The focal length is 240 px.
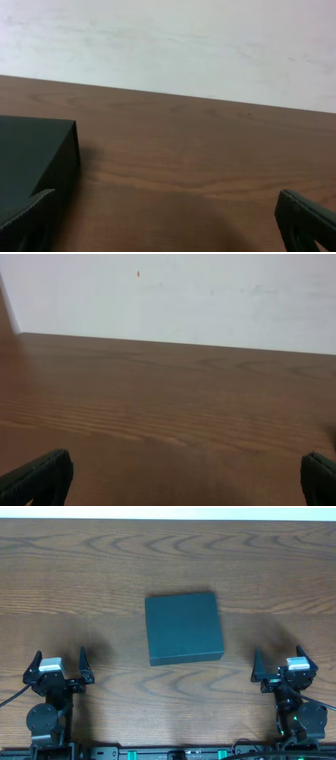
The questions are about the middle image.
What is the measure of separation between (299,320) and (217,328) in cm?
19.7

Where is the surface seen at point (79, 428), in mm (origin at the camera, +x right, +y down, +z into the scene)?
(-129, 72, 357)

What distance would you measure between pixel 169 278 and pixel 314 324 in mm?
366

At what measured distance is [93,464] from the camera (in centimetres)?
30.0

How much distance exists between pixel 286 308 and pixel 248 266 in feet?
0.441

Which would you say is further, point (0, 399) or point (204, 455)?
point (0, 399)

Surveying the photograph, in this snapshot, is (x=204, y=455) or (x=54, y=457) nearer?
(x=54, y=457)

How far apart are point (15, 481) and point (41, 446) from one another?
0.294 meters

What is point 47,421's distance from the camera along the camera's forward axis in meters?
0.375

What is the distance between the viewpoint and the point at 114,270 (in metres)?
0.570

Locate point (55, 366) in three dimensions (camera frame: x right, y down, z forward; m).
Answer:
(-0.241, -0.029, 0.526)

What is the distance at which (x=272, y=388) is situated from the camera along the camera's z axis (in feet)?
1.427

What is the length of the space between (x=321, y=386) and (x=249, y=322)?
226mm

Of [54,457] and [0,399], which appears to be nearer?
[54,457]

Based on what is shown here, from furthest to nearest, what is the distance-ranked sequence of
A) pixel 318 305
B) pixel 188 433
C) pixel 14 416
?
pixel 318 305 > pixel 14 416 > pixel 188 433

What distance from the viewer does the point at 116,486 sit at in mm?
273

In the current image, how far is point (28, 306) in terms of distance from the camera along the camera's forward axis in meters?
0.664

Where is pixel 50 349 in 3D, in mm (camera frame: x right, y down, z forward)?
(-289, -76, 605)

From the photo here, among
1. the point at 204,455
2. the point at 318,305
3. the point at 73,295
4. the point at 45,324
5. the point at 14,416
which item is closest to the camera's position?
the point at 204,455

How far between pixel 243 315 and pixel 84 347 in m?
0.404

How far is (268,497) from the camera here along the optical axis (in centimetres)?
25.1

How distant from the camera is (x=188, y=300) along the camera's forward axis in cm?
57.1

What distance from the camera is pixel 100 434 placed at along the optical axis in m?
0.346
